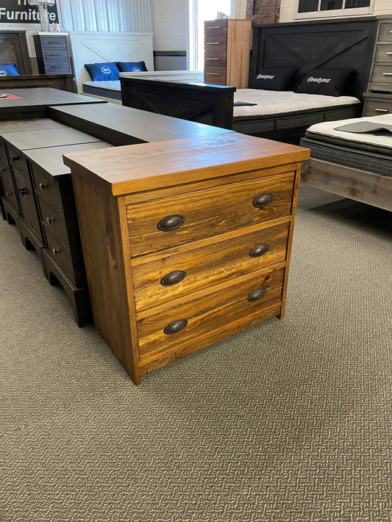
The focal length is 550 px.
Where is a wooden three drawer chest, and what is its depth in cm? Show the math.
Location: (185, 241)
Edges: (106, 340), (265, 139)
Apparent span = sqrt((265 - 106)**2 + (340 - 139)**2) = 256 px
True span ~ 108.2 cm
Depth = focal length * true span / apparent span = 550 * 108.2 / 256 = 232.5 cm
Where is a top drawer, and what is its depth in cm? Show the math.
Location: (207, 213)
Edges: (129, 232), (291, 191)
Apparent span = sqrt((291 - 129)**2 + (232 - 191)**2) = 167 px
True span ~ 68.7 cm
Depth = focal length * true span / apparent span = 550 * 68.7 / 167 = 226.3 cm
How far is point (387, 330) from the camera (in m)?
2.697
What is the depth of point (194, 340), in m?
2.492
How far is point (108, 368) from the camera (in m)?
2.513
